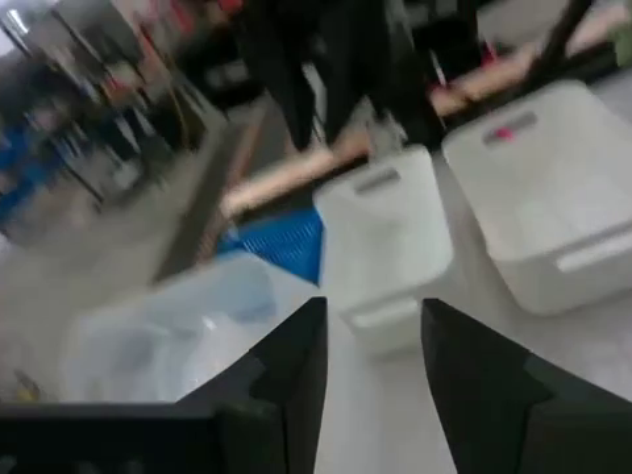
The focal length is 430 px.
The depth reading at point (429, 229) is 48 centimetres.
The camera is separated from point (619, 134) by 33 centimetres.
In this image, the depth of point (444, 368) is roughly 9 centimetres.
